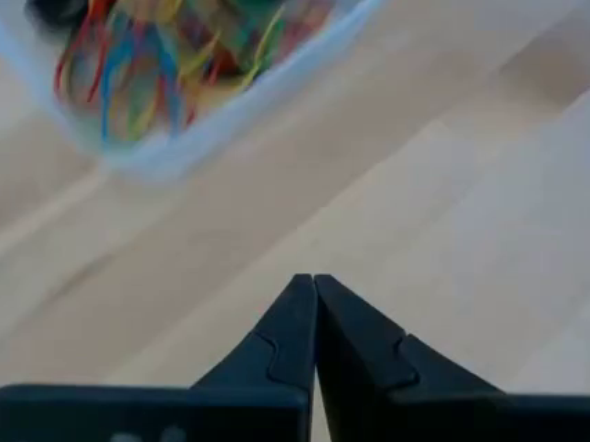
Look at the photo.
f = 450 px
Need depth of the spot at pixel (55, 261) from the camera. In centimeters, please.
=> 22.1 cm
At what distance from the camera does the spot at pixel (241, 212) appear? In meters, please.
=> 0.243 m
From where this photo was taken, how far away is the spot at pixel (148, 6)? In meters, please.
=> 0.223 m
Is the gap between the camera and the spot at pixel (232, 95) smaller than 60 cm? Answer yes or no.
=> yes
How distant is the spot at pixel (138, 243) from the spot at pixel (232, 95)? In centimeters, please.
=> 9.8 cm
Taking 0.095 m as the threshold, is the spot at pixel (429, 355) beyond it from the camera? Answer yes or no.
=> no
